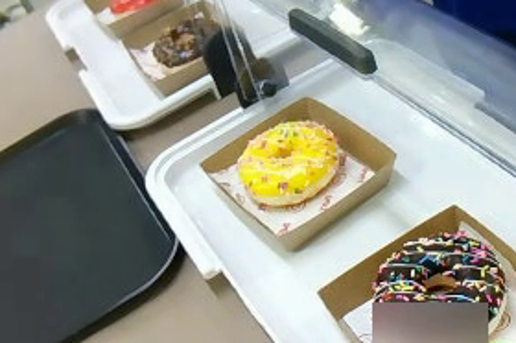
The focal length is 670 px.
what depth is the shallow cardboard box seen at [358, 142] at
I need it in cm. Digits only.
59.8
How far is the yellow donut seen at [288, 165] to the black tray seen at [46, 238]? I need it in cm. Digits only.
27.5
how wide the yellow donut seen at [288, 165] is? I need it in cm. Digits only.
9.0
